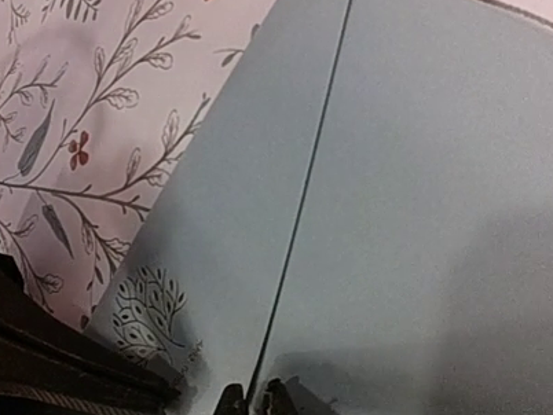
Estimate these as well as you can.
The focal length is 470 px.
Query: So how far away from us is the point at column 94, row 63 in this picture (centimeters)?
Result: Approximately 15.9 centimeters.
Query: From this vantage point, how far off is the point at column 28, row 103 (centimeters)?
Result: The depth is 18.4 centimeters.
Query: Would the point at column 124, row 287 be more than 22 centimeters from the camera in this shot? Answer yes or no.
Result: no
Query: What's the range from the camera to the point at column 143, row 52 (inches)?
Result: 5.7 inches or so.
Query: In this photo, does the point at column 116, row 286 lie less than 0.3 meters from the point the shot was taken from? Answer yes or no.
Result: yes
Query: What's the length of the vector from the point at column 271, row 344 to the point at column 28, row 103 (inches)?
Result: Estimated: 6.1 inches.
